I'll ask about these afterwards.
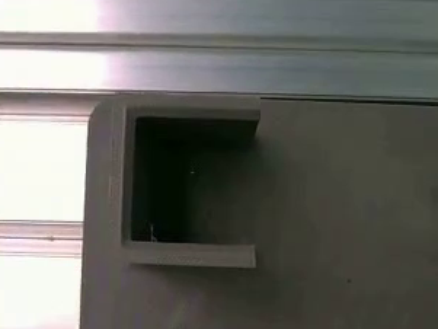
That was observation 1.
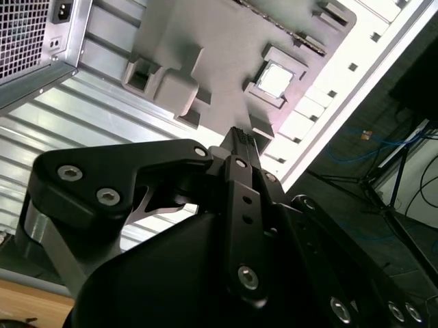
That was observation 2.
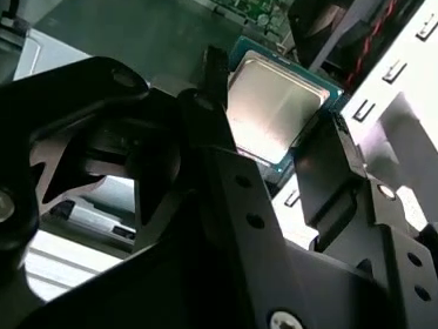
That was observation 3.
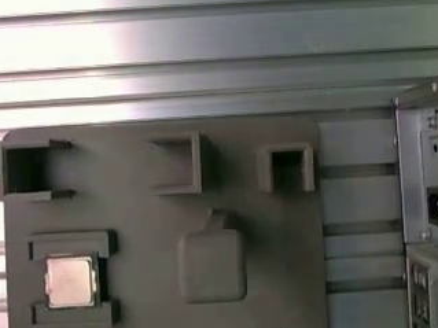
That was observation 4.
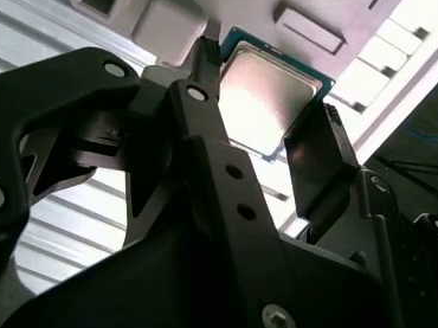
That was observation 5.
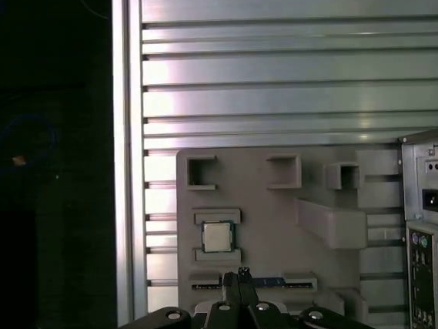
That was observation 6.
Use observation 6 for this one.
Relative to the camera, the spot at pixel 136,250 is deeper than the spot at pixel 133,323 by 27.5 centimeters.
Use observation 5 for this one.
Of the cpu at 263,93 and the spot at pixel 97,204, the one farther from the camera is the spot at pixel 97,204.
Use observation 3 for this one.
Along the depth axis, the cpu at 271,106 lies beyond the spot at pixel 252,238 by 7.2 centimeters.
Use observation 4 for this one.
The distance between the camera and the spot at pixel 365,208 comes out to 37.7 centimeters.
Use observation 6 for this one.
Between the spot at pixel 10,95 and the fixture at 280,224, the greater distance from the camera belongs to the spot at pixel 10,95.
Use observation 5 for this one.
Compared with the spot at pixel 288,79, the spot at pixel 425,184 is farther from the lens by 124.1 centimeters.
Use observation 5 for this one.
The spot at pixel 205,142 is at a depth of 9.2 centimeters.
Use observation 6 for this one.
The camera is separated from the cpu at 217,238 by 35.2 centimeters.
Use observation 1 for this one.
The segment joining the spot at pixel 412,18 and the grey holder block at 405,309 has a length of 8.9 centimeters.
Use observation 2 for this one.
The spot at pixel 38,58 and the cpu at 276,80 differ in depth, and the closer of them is the spot at pixel 38,58.
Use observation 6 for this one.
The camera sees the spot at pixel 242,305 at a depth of 11.9 centimeters.
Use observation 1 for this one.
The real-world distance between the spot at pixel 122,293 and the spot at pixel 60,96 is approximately 6.3 centimeters.
